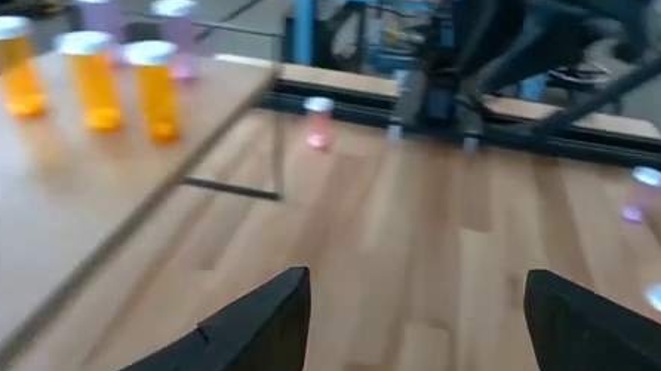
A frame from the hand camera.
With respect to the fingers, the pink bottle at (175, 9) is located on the left.
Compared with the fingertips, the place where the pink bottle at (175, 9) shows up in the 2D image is higher.
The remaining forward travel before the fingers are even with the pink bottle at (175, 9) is 30.8 centimeters.
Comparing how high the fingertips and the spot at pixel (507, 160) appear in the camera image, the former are lower.
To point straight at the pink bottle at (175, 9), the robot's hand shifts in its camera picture up.
